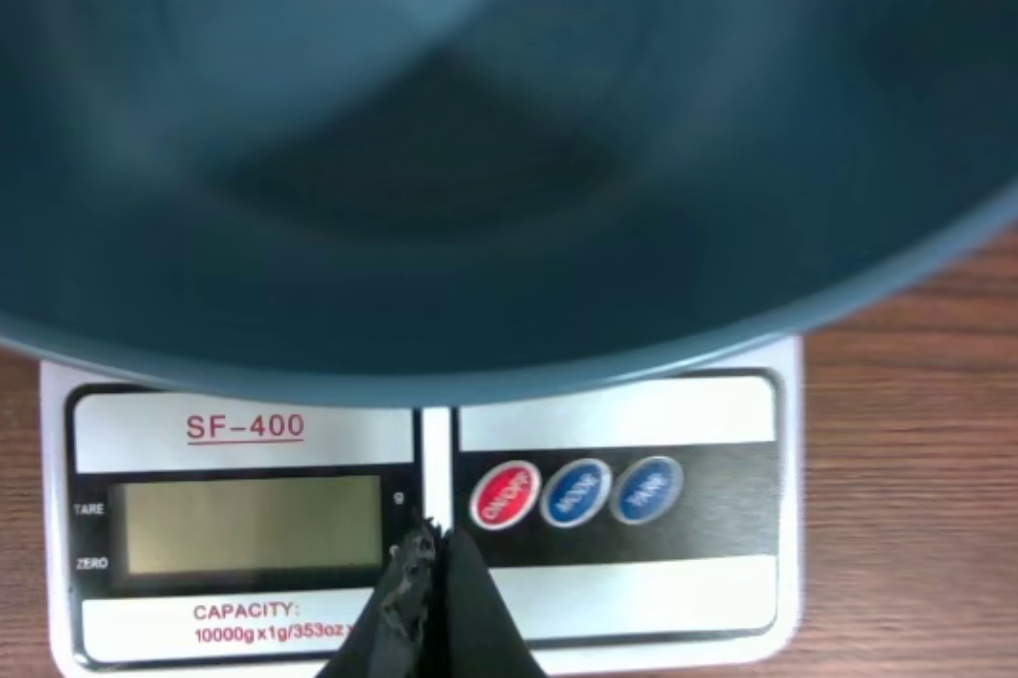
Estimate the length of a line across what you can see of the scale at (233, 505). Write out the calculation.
Physical size ~ 15.1 cm
Edge pixels: (46, 528), (798, 503)
Apparent size = sqrt((798 - 46)**2 + (528 - 503)**2) = 752 px
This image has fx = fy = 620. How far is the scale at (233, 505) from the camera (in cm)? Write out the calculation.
Depth = focal length * physical size / apparent size = 620 * 15.1 / 752 = 12.4 cm
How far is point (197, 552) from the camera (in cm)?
12.1
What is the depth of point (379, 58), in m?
0.122
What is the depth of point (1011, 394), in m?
0.153
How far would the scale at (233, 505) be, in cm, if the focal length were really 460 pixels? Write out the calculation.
Depth = focal length * physical size / apparent size = 460 * 15.1 / 752 = 9.2 cm
